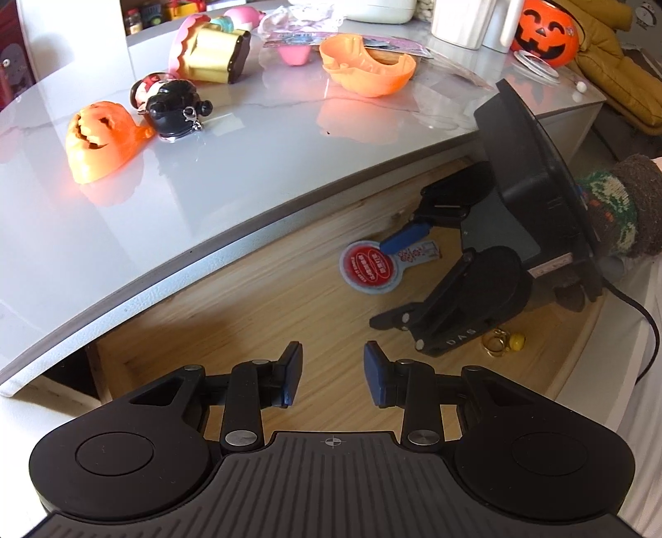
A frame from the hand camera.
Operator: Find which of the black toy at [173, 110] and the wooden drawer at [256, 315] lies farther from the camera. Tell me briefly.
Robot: That would be the wooden drawer.
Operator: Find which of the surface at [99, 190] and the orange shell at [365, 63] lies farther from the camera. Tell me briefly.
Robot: That would be the orange shell at [365, 63].
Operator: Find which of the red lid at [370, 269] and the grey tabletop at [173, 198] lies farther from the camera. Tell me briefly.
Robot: That would be the red lid.
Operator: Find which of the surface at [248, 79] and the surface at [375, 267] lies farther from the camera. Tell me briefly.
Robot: That would be the surface at [375, 267].
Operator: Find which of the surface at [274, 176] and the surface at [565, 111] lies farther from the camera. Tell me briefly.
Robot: That would be the surface at [565, 111].
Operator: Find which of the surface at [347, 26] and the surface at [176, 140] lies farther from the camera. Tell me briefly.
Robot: That would be the surface at [347, 26].
